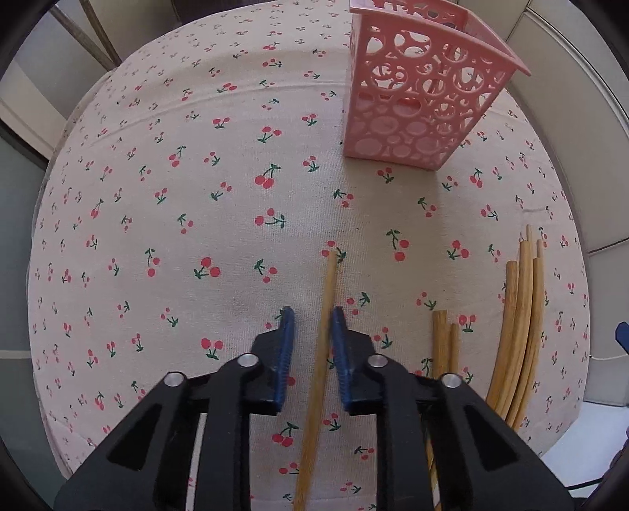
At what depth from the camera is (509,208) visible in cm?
14.2

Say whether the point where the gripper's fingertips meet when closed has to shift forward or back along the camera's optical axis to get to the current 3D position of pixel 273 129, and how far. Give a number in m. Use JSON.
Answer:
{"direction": "forward", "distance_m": 0.020}

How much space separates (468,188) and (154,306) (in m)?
0.224

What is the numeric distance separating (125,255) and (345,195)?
0.153m

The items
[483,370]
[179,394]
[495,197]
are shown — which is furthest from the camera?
[495,197]

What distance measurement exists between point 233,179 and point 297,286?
78 mm

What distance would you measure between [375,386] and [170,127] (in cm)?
21.9

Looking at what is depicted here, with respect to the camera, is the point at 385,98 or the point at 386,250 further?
the point at 386,250

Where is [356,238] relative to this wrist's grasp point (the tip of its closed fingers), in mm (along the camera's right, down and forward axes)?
(24, -45, 4)

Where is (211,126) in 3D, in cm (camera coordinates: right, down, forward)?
(-7.7, -9.8, 15.2)

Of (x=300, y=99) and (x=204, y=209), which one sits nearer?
(x=204, y=209)

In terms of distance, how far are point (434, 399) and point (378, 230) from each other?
0.096 m

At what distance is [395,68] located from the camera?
0.075m

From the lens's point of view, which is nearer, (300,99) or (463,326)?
(463,326)

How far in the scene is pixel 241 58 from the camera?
0.541ft

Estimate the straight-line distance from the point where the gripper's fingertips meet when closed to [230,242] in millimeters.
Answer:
64

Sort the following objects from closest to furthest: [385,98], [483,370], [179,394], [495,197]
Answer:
[179,394]
[385,98]
[483,370]
[495,197]

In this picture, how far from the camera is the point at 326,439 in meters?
0.110

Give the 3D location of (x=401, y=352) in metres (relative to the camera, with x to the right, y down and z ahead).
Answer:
(0.049, 0.053, 0.122)

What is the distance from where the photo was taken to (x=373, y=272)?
131mm

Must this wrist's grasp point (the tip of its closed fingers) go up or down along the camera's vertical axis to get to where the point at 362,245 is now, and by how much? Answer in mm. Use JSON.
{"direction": "up", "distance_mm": 41}

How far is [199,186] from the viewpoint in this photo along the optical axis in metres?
0.141

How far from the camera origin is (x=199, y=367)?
11.7cm

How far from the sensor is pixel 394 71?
77mm

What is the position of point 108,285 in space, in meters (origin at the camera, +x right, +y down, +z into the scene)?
(-0.146, 0.021, 0.125)

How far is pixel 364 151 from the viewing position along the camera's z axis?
0.452 feet

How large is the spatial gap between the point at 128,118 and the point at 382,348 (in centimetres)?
29.4
